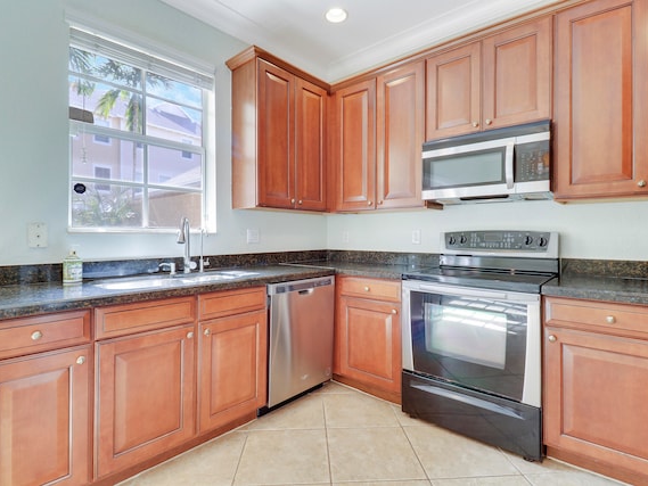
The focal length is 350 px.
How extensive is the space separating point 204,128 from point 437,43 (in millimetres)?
1847

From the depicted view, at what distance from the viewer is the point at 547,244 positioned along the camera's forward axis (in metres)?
2.23

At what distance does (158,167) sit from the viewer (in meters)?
2.36

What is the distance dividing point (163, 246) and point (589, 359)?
8.11 ft

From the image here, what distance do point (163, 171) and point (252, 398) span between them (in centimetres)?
161

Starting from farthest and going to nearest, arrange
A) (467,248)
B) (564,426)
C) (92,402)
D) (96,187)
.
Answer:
(467,248) → (96,187) → (564,426) → (92,402)

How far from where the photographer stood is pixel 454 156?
7.57ft

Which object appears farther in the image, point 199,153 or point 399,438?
point 199,153

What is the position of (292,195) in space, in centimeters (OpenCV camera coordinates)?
(-25, -38, 272)

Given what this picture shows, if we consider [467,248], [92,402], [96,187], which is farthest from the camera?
[467,248]

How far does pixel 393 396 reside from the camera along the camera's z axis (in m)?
2.46

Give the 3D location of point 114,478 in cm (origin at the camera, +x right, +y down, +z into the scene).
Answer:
(-98, 110, 162)

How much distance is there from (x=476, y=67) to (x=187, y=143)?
6.65ft

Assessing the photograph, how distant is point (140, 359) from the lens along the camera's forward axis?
1.62 meters

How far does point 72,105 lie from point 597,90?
290 cm

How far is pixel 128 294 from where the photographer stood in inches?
60.8

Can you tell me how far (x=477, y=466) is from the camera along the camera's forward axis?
1.80 metres

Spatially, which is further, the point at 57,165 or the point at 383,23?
the point at 383,23

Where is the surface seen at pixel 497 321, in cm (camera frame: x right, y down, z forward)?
(95, 43, 191)

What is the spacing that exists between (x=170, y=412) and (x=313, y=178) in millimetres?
1936

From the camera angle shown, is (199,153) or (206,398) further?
(199,153)

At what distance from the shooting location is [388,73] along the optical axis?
2.67 m

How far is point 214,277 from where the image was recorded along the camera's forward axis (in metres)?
2.12
